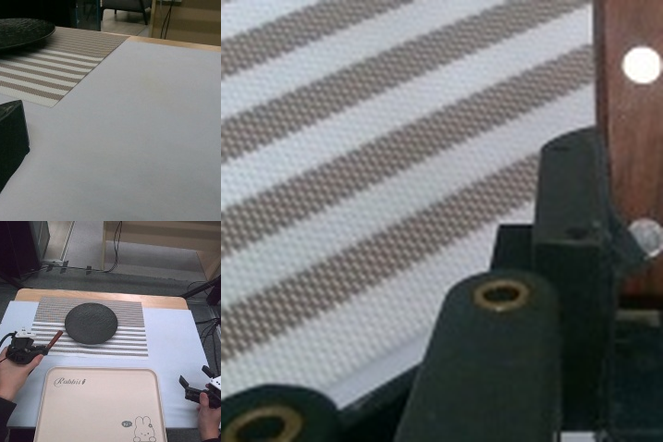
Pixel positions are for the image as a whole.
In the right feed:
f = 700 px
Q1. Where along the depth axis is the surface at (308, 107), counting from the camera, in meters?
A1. About 0.183 meters

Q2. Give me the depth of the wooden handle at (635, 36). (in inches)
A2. About 3.9 inches

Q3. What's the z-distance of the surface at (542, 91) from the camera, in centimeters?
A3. About 18.0 centimeters

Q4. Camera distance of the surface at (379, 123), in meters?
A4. About 0.181 meters

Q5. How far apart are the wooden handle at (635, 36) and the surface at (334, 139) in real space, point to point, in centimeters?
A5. About 9.7 centimeters

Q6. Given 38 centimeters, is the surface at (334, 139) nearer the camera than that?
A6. Yes

